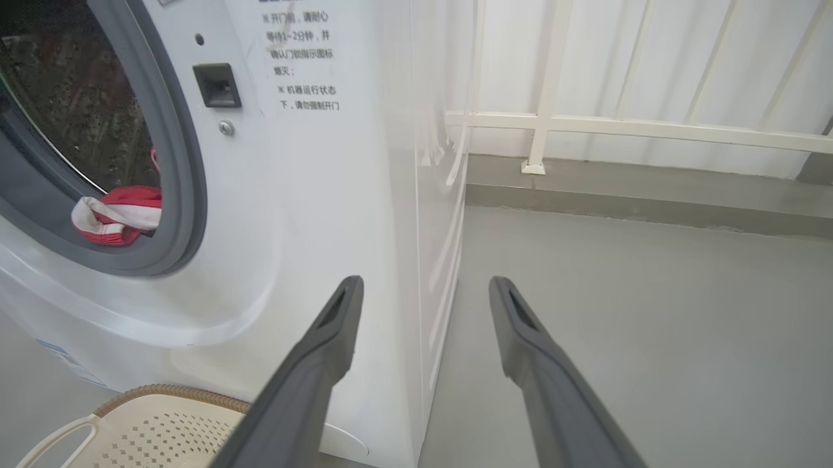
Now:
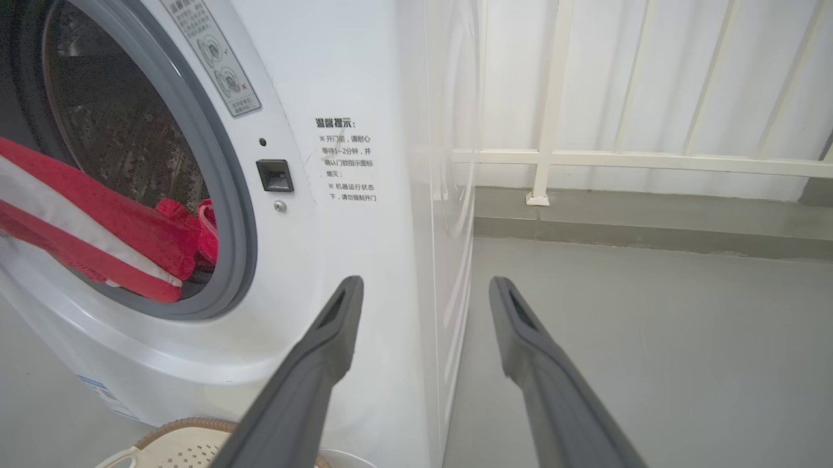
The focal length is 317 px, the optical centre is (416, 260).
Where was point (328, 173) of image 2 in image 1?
[276, 70]
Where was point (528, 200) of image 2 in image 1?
[523, 168]
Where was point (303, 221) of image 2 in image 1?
[253, 145]
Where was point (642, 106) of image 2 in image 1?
[647, 70]
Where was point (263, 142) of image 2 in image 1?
[200, 39]
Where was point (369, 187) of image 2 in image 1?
[330, 90]
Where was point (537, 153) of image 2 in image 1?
[536, 117]
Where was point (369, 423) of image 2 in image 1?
[344, 391]
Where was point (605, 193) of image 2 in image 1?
[603, 164]
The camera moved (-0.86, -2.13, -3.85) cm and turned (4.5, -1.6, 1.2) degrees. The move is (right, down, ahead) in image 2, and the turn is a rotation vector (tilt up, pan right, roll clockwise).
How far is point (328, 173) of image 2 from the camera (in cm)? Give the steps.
Match in image 1: (276, 70)
Lens distortion: small
Corrected for the turn = (276, 70) rotated by (-4.5, 1.6, -1.2) degrees = (289, 107)
Shift in y = 107 - 173 = -66 px
Pixels from centre = 107 - 260 = -153 px
Depth = (focal length × move down - pixels from centre × move ahead) / shift = (317 × (-2.13) - (-153) × (-3.85)) / (-66) = (-675.21 - 589.05) / (-66) = -1264.26 / (-66) = 19.2 cm
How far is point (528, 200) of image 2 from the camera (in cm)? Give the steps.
Match in image 1: (523, 168)
Lens distortion: small
Corrected for the turn = (523, 168) rotated by (-4.5, 1.6, -1.2) degrees = (529, 191)
Shift in y = 191 - 200 = -9 px, too small to triangulate
Depth by eye ≈ 114.6 cm
